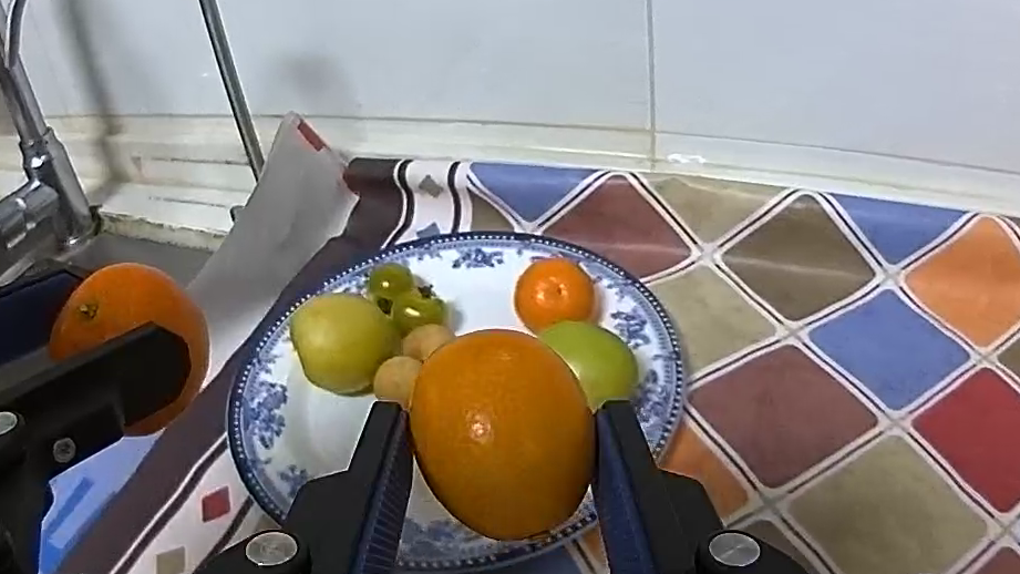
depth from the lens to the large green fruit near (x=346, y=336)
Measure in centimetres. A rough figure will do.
31 cm
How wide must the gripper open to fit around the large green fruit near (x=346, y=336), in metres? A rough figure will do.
0.05 m
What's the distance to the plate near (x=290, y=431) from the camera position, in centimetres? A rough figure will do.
30 cm
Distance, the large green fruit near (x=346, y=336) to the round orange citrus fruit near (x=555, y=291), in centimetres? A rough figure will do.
10 cm
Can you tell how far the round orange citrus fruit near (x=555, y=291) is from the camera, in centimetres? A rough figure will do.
32 cm
